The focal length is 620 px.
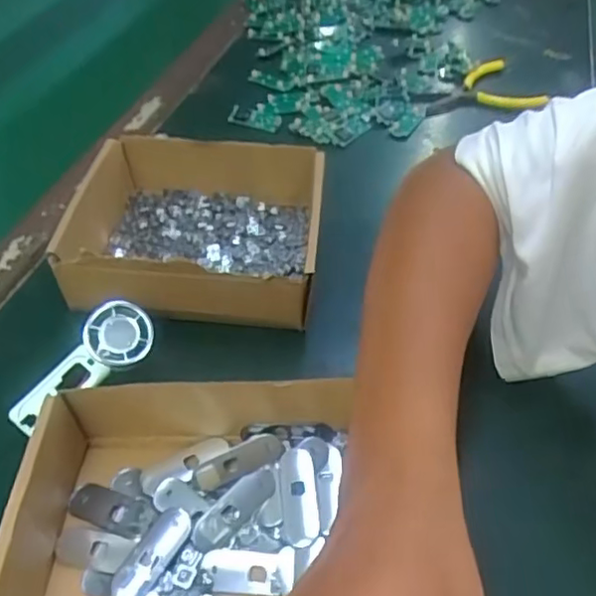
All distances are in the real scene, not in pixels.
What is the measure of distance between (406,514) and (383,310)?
0.373 ft

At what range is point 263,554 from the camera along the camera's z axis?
11.94 inches

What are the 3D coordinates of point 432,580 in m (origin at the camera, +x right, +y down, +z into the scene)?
(0.041, 0.086, 0.190)

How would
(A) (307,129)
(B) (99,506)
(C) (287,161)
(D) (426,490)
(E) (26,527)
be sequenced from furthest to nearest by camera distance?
(A) (307,129), (C) (287,161), (B) (99,506), (E) (26,527), (D) (426,490)

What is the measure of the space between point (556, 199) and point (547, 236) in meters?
0.02

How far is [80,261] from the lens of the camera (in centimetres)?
37.3

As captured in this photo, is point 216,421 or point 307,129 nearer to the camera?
point 216,421

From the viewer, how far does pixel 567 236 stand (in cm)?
31.3

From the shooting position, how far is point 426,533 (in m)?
0.20

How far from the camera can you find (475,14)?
0.77m

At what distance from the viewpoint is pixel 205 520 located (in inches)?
12.29

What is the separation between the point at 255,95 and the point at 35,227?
0.26 meters

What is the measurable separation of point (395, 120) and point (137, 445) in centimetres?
39.2

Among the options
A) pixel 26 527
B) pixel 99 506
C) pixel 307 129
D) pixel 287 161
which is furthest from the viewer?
pixel 307 129

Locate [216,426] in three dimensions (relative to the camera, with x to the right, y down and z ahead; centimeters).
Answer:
(-4.5, 7.1, 34.4)

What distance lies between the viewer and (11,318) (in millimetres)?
414

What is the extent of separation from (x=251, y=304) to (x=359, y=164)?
0.685ft

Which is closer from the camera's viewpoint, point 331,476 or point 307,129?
point 331,476

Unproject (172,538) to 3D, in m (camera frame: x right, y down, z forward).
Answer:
(-0.061, 0.118, 0.305)

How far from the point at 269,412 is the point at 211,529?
66 millimetres

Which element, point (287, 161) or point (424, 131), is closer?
point (287, 161)

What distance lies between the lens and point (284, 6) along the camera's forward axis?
2.394ft

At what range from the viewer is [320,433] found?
346 millimetres
